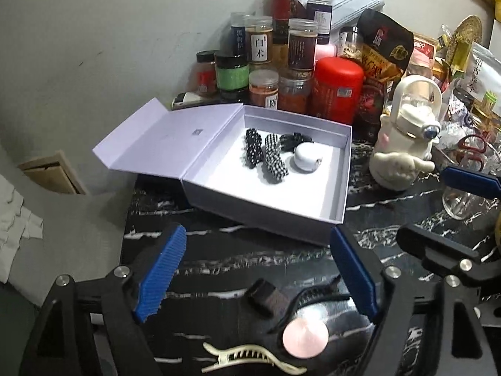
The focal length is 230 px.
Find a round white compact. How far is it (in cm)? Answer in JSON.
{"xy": [307, 153], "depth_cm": 37.4}
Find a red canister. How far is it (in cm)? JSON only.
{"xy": [338, 76], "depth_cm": 37.8}
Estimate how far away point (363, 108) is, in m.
0.44
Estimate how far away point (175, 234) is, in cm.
10.0
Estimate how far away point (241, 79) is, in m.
0.44
